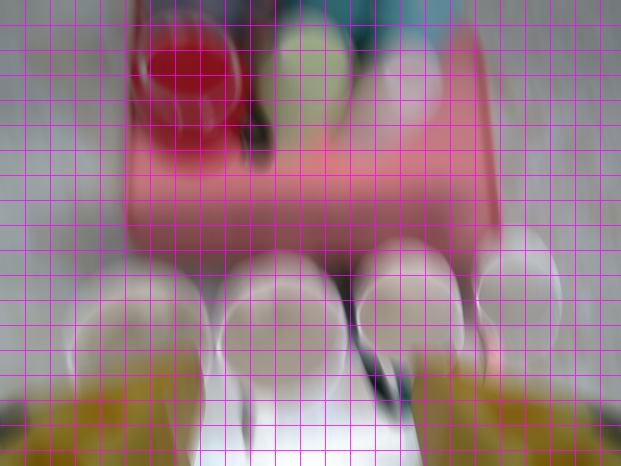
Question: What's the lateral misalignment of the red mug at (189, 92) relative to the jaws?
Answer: From here, 3.2 inches to the left.

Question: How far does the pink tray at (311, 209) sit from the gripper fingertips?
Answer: Looks like 11.1 inches.

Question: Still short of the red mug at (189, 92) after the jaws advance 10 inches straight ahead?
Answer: no

